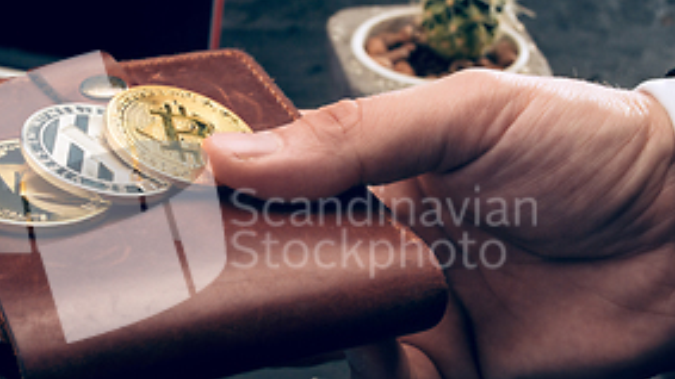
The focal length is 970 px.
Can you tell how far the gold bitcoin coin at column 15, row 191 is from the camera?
0.239 metres.
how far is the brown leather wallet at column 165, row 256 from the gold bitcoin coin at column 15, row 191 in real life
0.042 metres.
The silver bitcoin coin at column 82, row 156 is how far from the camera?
0.248 metres.
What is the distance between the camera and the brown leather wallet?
0.230 metres.
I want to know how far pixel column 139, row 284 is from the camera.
0.224 metres.
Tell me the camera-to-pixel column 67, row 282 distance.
0.221 metres.
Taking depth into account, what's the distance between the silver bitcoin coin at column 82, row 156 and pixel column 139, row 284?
0.043 metres.
